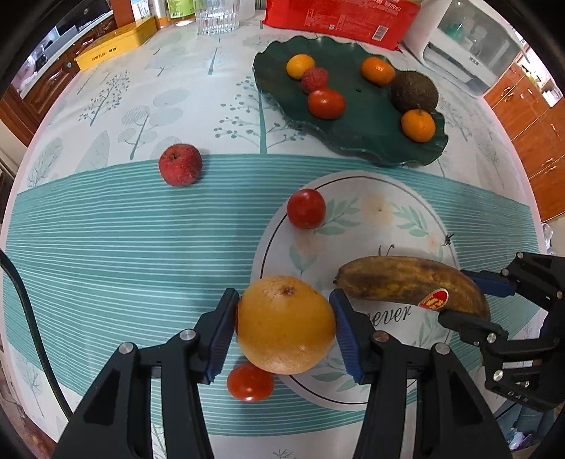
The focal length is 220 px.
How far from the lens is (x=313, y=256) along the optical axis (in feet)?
0.507

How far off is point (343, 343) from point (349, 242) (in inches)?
3.47

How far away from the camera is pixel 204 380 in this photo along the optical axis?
2.50 inches

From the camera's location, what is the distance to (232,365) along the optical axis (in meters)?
0.129

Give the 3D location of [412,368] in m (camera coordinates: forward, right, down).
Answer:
(0.060, 0.050, 0.049)

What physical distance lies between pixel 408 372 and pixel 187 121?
245 millimetres

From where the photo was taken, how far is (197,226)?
15.1 cm

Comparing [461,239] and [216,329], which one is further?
[461,239]

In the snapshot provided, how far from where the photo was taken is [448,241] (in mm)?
173

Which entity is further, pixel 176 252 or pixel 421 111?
pixel 421 111

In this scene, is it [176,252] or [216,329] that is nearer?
[216,329]

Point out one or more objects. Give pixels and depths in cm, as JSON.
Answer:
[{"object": "tomato", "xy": [250, 383], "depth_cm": 10.7}, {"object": "green plate", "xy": [371, 134], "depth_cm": 18.7}]

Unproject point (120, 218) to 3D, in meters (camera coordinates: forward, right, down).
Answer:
(0.145, -0.135, -0.017)

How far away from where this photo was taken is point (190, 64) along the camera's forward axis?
0.664 ft

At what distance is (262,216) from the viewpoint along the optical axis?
6.23 inches

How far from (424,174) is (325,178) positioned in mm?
121

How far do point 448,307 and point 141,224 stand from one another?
237 mm

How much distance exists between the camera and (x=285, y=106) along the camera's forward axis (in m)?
0.160
